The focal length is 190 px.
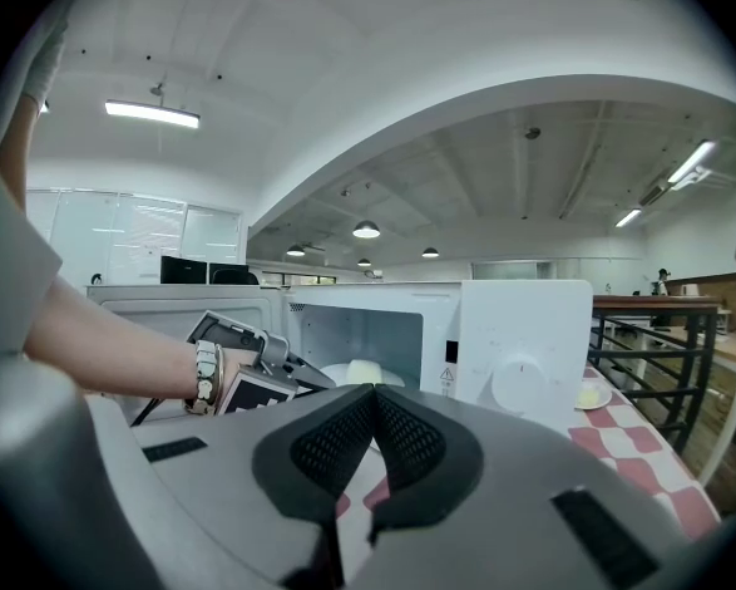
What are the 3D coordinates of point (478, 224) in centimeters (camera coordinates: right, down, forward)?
(321.4, -208.9, 485.0)

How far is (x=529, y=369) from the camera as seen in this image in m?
0.095

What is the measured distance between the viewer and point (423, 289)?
7.51 inches

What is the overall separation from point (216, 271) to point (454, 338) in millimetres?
1320

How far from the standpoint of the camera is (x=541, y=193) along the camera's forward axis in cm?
299.3

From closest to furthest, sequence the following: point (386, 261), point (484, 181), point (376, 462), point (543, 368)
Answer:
point (543, 368) < point (376, 462) < point (484, 181) < point (386, 261)

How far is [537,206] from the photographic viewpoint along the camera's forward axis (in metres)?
3.470

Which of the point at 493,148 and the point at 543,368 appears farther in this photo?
the point at 493,148

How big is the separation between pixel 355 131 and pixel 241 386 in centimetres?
182.9

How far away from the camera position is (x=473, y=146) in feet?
7.743

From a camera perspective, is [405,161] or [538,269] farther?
[538,269]

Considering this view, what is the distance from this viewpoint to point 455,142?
2.359 metres

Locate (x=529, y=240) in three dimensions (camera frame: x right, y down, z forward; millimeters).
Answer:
(4328, -1482, 4007)

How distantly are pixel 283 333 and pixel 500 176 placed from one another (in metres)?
4.489

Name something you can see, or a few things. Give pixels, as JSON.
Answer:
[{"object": "plate", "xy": [340, 375]}]

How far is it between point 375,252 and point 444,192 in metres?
3.122

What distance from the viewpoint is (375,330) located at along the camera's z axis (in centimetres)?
54.8

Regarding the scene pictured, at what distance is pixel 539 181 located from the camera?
104.18 inches
